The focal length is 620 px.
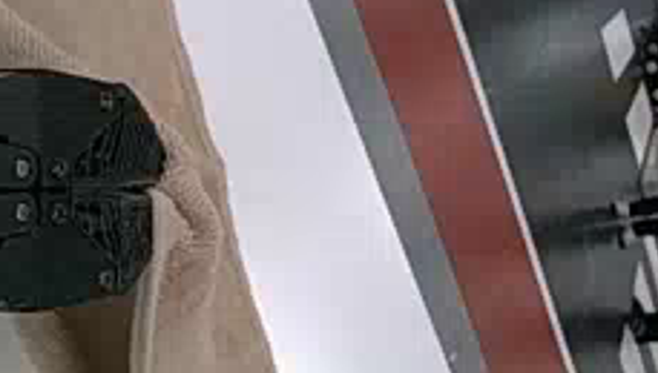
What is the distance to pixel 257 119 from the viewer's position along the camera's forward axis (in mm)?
457

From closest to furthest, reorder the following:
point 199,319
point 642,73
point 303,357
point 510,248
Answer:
point 199,319
point 303,357
point 510,248
point 642,73

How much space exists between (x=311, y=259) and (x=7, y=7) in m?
0.260

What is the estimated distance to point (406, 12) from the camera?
2.538 meters

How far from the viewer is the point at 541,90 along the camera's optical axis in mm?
3930

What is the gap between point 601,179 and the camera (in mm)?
4759

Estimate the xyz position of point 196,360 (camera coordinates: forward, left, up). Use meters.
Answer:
(0.342, 0.071, -0.094)

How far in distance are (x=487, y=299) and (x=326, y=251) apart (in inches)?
89.51

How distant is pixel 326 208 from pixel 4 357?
0.265 meters

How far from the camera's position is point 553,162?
3807mm

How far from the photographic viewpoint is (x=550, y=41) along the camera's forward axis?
4.353 m

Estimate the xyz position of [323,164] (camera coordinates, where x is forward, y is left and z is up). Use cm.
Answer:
(50.6, 0.4, 1.7)

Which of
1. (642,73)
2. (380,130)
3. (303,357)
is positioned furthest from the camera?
(642,73)

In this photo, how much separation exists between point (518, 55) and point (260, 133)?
11.480 ft

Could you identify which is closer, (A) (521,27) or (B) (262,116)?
(B) (262,116)

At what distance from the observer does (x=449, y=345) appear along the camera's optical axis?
226.1 cm

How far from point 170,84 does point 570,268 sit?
12.039ft

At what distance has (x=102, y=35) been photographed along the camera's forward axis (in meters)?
0.349

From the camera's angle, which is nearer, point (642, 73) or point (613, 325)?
point (613, 325)

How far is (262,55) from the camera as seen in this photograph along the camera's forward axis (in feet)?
1.564

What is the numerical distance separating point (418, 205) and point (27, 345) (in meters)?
2.044

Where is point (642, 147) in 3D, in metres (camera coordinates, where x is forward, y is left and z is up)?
(6.616, -3.464, 0.429)

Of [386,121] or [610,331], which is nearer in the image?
[386,121]
